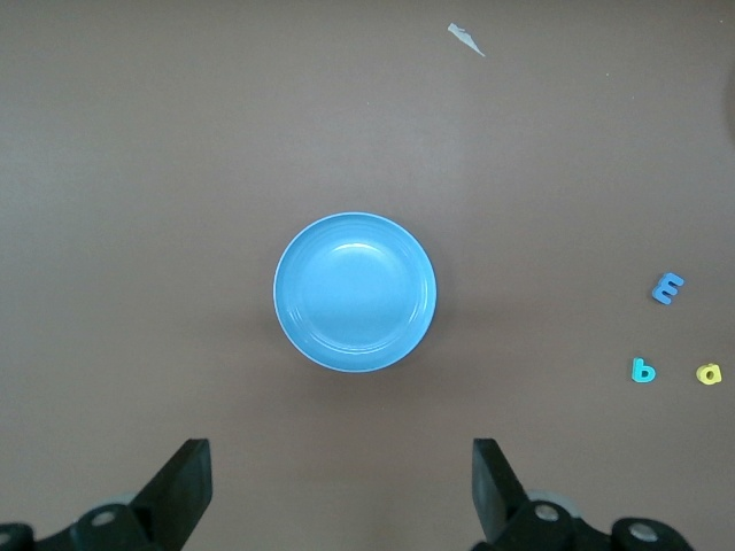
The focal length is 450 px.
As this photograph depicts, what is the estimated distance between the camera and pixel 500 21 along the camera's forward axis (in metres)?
0.515

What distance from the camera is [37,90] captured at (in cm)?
53.7

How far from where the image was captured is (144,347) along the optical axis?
580 millimetres

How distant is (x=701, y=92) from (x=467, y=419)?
48.6 cm

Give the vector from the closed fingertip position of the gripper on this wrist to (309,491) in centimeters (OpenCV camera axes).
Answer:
(-7.4, 22.6, 44.0)

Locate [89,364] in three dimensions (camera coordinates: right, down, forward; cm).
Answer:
(-37.4, 11.1, 58.5)

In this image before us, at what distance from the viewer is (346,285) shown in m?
0.556

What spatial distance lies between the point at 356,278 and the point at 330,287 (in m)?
0.035

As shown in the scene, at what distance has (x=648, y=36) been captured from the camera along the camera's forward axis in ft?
1.686

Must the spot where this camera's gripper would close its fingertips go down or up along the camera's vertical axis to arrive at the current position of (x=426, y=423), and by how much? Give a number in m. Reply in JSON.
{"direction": "down", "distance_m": 0.126}

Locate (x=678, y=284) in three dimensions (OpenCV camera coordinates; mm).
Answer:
(383, 4, 550)

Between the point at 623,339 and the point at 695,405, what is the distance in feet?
0.442

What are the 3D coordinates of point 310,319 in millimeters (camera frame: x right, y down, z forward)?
(-76, 49, 562)

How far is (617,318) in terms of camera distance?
56.1cm

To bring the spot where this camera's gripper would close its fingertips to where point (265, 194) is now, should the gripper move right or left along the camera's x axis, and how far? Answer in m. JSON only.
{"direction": "left", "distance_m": 0.119}

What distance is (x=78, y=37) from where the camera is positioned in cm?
52.7

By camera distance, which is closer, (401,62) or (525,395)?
(401,62)

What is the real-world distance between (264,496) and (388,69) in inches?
22.72

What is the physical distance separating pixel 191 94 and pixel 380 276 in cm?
31.8

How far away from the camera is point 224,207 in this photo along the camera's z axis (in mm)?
552

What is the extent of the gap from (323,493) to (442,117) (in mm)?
513

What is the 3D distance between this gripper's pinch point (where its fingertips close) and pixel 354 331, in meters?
0.399

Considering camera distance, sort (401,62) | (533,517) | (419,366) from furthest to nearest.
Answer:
(419,366), (401,62), (533,517)

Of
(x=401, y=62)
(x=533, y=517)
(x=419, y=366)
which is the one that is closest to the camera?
(x=533, y=517)

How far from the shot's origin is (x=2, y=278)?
571mm

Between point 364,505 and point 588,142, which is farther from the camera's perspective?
point 364,505

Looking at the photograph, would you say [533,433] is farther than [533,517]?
Yes
